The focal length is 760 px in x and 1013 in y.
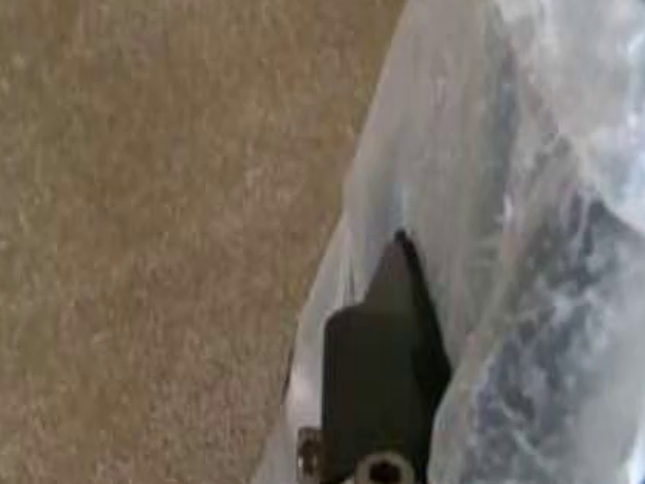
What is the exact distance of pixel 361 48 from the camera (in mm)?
449

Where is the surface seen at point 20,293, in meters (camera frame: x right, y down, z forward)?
(-0.140, 0.018, 0.355)

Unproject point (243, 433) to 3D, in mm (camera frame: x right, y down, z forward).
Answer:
(-38, 69, 361)

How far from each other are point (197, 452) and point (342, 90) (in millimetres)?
177

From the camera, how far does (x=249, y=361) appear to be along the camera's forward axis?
1.225 ft

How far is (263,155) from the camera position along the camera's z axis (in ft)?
1.35

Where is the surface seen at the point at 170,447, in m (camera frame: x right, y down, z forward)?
(-0.070, 0.072, 0.350)

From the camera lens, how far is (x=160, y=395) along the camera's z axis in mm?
356

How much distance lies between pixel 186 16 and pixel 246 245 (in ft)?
0.35

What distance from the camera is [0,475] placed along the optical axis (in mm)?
328

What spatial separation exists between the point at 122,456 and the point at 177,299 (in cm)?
6.4

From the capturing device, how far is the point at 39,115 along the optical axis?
385 millimetres

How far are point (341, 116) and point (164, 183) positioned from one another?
104 mm

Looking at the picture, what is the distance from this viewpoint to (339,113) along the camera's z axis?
43.2 cm

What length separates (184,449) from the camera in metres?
0.35

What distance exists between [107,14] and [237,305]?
0.458 feet

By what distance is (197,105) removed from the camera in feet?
1.34

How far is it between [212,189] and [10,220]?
9.8cm
